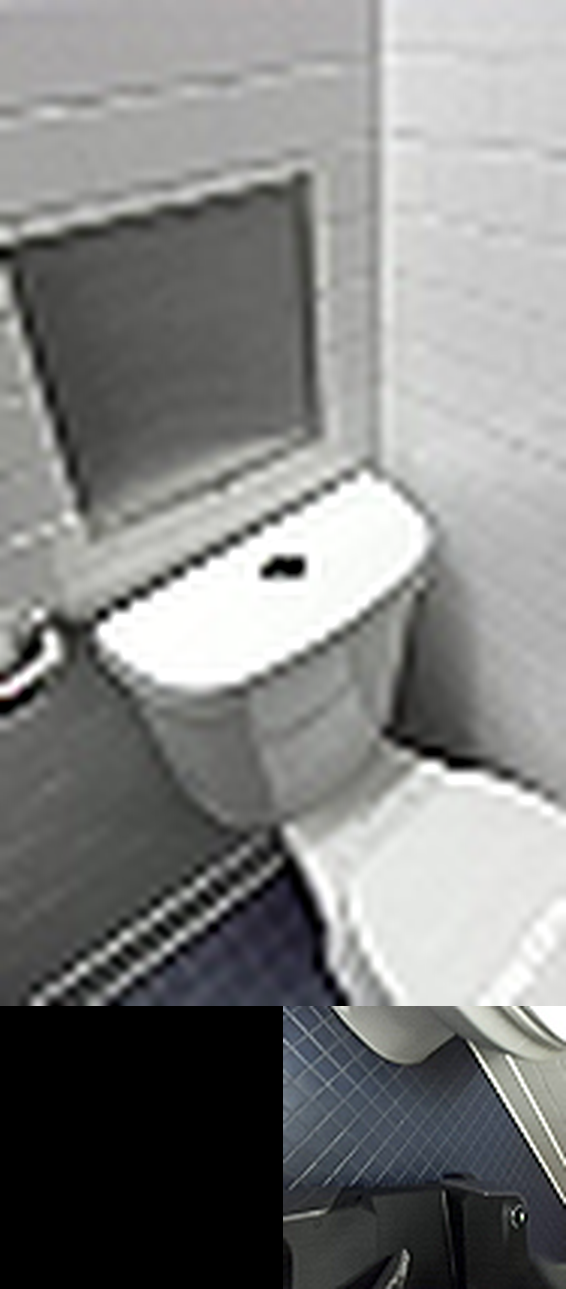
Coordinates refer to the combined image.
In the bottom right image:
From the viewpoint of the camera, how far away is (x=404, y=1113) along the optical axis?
724 mm

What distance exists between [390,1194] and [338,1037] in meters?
0.37

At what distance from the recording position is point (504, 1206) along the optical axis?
632 mm

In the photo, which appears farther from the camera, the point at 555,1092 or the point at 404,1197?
the point at 555,1092

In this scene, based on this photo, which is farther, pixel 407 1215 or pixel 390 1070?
pixel 390 1070

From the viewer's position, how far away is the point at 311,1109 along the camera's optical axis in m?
0.60

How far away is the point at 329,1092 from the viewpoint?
0.61 metres

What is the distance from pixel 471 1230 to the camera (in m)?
0.57

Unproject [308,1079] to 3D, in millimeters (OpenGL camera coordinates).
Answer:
(-245, 144, -592)

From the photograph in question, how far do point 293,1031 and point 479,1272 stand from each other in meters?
0.64

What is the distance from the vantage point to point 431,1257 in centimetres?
54.5

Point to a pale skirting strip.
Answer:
(540,1136)

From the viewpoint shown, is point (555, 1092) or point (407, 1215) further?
point (555, 1092)

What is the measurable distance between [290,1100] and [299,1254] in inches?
13.03

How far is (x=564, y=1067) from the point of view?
0.64 meters

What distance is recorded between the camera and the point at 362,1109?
65.9 cm

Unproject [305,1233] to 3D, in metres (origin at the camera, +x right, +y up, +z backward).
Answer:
(-0.167, -0.121, -0.386)

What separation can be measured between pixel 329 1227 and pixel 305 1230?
0.108 feet
